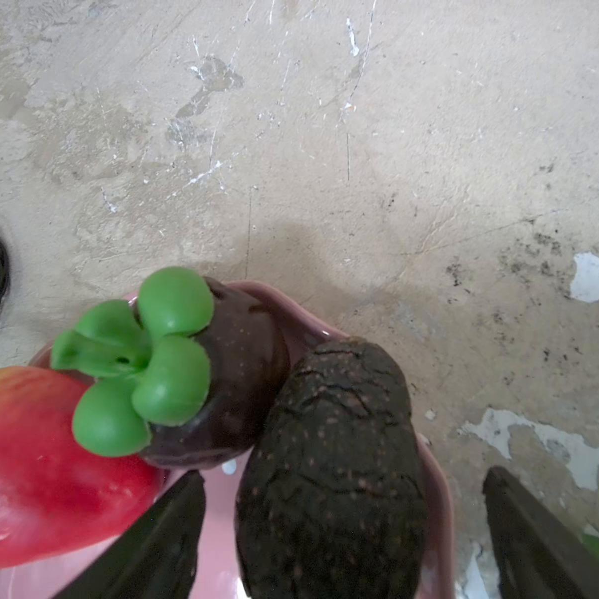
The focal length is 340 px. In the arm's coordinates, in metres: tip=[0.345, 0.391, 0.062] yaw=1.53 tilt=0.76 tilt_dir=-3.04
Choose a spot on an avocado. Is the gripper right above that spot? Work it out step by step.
Avocado: pixel (333, 467)
Spot straight below the gripper: (342, 490)
Error right in the picture: about 0.001 m
Error up in the picture: about 0.009 m
Picture right, in the arm's axes = (cos(yaw), sin(yaw)) = (cos(1.53), sin(1.53)) = (0.041, 0.999)
Picture up, in the arm's axes = (-sin(yaw), cos(yaw)) = (-0.999, 0.041)
Move = error right * picture right + error up * picture up = 0.001 * (0.041, 0.999) + 0.009 * (-0.999, 0.041) = (-0.009, 0.001) m
New position = tip + move = (0.345, 0.391) + (-0.009, 0.001) = (0.336, 0.392) m
Length of the move = sqrt((-0.009)^2 + 0.001^2) = 0.009 m
Lined up (within 0.02 m)? 0.009 < 0.02, so yes
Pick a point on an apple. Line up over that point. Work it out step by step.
Apple: pixel (4, 472)
Spot straight below the gripper: (342, 490)
Error right in the picture: about -0.101 m
Error up in the picture: about 0.004 m
Picture right, in the arm's axes = (cos(yaw), sin(yaw)) = (cos(1.53), sin(1.53)) = (0.041, 0.999)
Picture up, in the arm's axes = (-sin(yaw), cos(yaw)) = (-0.999, 0.041)
Move = error right * picture right + error up * picture up = -0.101 * (0.041, 0.999) + 0.004 * (-0.999, 0.041) = (-0.008, -0.101) m
New position = tip + move = (0.345, 0.391) + (-0.008, -0.101) = (0.337, 0.290) m
Length of the move = sqrt((-0.008)^2 + (-0.101)^2) = 0.101 m
Already lined up (within 0.02 m)? 0.101 >= 0.02, so no
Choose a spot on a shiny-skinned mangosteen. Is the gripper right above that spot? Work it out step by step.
Shiny-skinned mangosteen: pixel (235, 373)
Spot straight below the gripper: (342, 490)
Error right in the picture: about -0.028 m
Error up in the picture: about 0.030 m
Picture right, in the arm's axes = (cos(yaw), sin(yaw)) = (cos(1.53), sin(1.53)) = (0.041, 0.999)
Picture up, in the arm's axes = (-sin(yaw), cos(yaw)) = (-0.999, 0.041)
Move = error right * picture right + error up * picture up = -0.028 * (0.041, 0.999) + 0.030 * (-0.999, 0.041) = (-0.031, -0.027) m
New position = tip + move = (0.345, 0.391) + (-0.031, -0.027) = (0.314, 0.364) m
Length of the move = sqrt((-0.031)^2 + (-0.027)^2) = 0.041 m
Lined up (within 0.02 m)? 0.041 >= 0.02, so no
